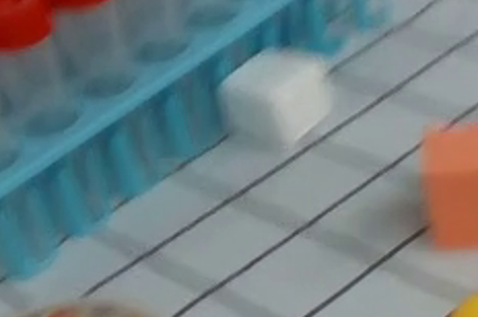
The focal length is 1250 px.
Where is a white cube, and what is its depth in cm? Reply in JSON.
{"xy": [275, 97], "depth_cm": 53.7}
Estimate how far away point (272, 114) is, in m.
0.543
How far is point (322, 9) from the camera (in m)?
0.606
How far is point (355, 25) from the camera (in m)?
0.646
